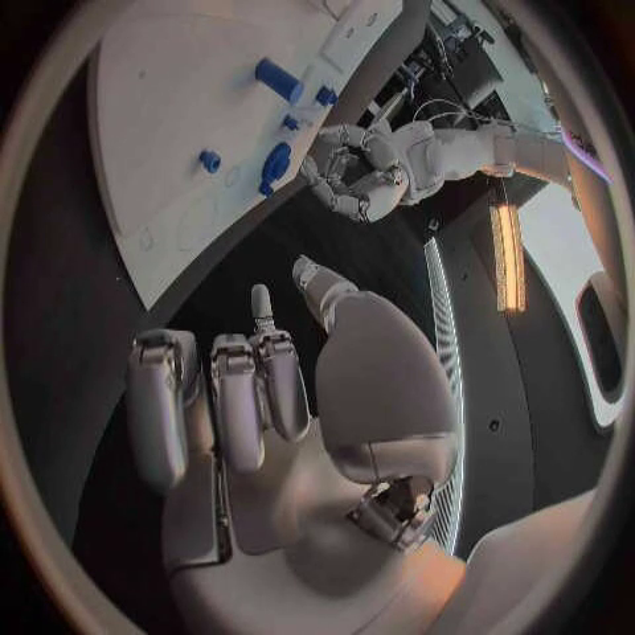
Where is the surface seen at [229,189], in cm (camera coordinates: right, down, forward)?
(-10.8, -12.9, 19.0)

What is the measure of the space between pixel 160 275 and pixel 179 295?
124mm

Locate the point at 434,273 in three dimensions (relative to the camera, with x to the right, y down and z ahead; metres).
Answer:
(1.811, -0.522, 2.297)

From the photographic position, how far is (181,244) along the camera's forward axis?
165 millimetres

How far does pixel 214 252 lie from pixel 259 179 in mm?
137

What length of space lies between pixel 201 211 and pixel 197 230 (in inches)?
1.04

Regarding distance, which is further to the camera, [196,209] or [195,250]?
[195,250]

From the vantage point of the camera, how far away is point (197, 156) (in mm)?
105

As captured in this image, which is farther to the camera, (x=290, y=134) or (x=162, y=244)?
(x=290, y=134)

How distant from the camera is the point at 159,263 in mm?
142

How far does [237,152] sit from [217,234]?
115 millimetres

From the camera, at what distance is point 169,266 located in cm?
16.5

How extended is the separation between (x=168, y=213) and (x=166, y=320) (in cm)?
18.3

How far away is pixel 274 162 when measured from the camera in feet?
0.75

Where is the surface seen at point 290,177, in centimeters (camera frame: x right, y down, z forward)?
(-5.9, -27.3, 38.5)

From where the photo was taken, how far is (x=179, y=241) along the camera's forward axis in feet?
0.51

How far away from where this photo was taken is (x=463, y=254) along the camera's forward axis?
2.00 meters

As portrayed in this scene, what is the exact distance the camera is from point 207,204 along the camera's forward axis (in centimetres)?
16.6

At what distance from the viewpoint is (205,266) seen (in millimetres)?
292

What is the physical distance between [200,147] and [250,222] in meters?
0.28
